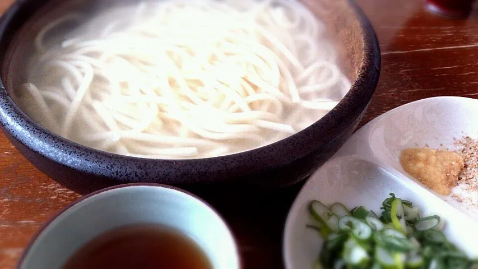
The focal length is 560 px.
Could you estimate how far the chopped green onion near <398, 215> is from the camera? (in cm) Answer: 24.5
